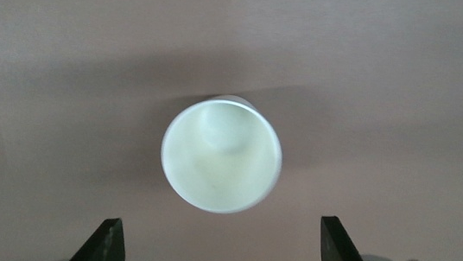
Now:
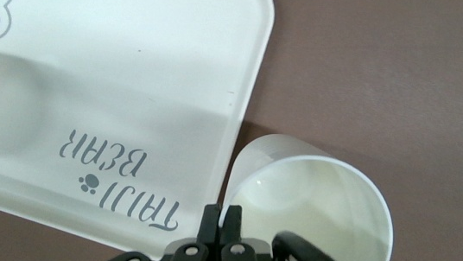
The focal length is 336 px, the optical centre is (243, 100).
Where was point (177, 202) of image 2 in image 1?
out of view
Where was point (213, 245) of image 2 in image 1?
on the gripper
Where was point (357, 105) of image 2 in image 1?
[33, 24]
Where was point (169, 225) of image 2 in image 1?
out of view
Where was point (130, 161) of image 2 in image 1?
out of view
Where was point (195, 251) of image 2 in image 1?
on the gripper
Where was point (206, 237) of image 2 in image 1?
on the gripper
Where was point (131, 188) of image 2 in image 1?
out of view
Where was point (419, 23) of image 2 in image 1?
out of view
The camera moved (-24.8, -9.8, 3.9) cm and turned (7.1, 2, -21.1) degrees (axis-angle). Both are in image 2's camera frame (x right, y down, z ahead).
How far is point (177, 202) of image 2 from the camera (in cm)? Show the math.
Same point in image 1: out of view, so can't triangulate
Estimated depth ≈ 25.5 cm
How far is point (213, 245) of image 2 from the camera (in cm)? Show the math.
Same point in image 1: it moves with the camera, so can't triangulate
Estimated depth ≈ 12.7 cm
